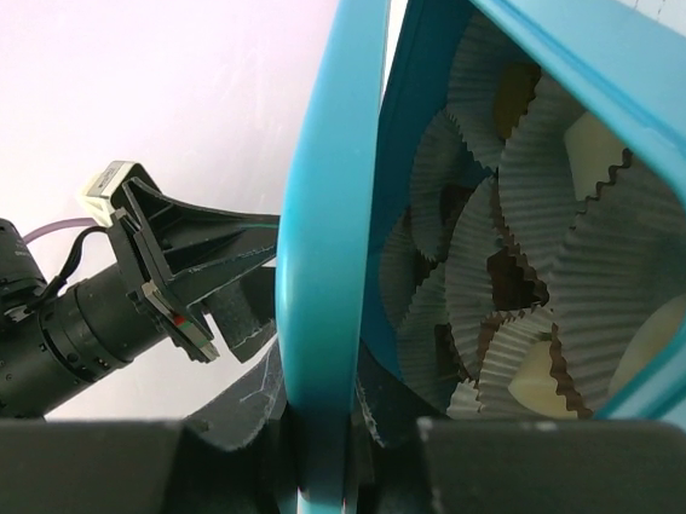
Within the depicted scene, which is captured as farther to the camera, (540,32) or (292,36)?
(292,36)

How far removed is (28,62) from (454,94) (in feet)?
1.409

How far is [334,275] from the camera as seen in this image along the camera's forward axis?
0.071 m

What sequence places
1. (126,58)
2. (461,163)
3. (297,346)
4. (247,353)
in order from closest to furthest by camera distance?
(297,346) → (461,163) → (247,353) → (126,58)

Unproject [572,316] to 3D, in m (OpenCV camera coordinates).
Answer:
(0.068, 0.018, 0.141)

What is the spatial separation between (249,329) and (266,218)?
7.3 centimetres

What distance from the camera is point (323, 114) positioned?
8.2cm

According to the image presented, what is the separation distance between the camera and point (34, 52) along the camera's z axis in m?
0.443

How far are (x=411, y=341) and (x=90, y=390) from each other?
0.409 m

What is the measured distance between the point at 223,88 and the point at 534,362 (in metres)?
0.422

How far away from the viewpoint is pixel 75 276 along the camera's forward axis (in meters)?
0.474

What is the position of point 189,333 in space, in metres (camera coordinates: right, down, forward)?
(-0.088, 0.043, 0.265)

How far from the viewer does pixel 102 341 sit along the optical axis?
0.875ft

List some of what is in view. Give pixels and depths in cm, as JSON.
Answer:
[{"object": "teal lid", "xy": [329, 278], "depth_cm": 7.1}, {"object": "teal box", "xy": [416, 84], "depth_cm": 22.8}, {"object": "white tag", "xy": [109, 184], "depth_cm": 30.8}]

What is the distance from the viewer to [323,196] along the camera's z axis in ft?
0.237

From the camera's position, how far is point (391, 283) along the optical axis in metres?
0.291

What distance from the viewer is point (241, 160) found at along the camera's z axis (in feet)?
1.623

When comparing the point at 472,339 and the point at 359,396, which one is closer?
the point at 359,396
